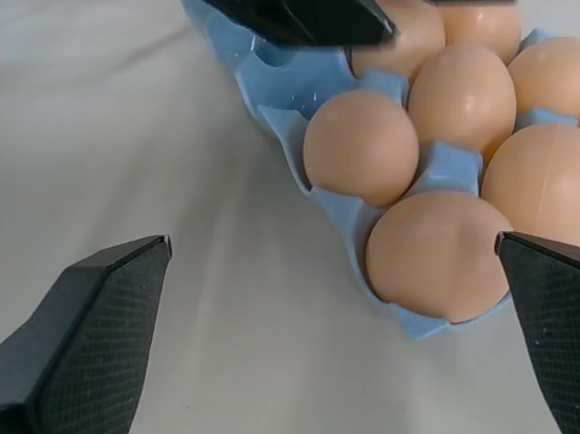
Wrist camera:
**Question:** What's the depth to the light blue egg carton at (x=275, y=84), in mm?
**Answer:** 192 millimetres

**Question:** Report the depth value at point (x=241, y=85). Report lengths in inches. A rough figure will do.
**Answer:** 7 inches

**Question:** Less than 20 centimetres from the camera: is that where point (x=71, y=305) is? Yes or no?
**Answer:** Yes

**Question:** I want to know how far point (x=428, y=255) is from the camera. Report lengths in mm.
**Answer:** 121 millimetres

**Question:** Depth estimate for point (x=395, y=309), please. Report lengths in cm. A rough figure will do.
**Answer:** 12 centimetres

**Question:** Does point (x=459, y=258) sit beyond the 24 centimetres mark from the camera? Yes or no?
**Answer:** No

